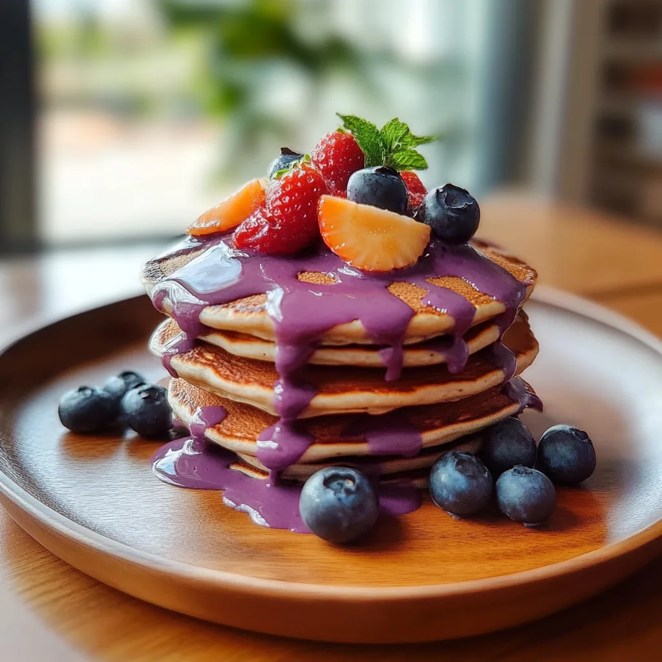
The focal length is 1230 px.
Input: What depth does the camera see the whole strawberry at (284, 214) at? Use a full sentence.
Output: From the lens, the whole strawberry at (284, 214) is about 0.312 m away.
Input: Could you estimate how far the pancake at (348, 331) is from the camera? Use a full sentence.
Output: In this image, the depth of the pancake at (348, 331) is roughly 0.294 m.
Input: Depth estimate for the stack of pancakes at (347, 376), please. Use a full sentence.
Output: From the lens, the stack of pancakes at (347, 376) is about 0.308 m away.
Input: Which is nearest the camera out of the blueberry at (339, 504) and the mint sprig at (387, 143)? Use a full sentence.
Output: Depth-wise, of the blueberry at (339, 504) and the mint sprig at (387, 143), the nearer is the blueberry.
